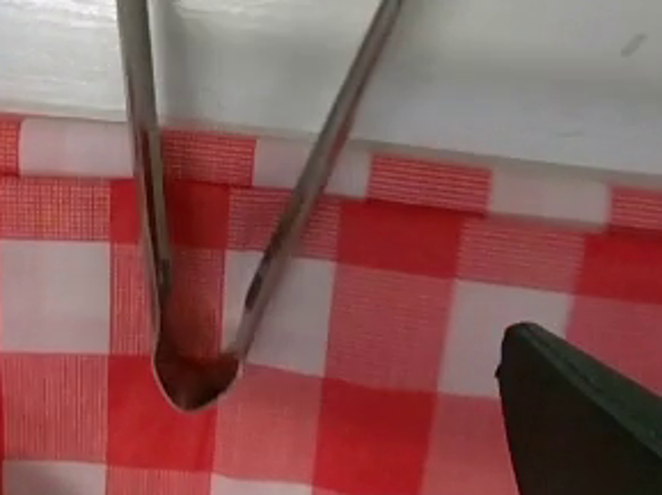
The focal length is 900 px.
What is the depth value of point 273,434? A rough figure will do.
about 24 cm

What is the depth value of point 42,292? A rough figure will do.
about 22 cm

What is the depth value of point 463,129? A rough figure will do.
about 22 cm

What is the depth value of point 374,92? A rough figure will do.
about 22 cm

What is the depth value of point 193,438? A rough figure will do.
about 24 cm

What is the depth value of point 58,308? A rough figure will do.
about 22 cm

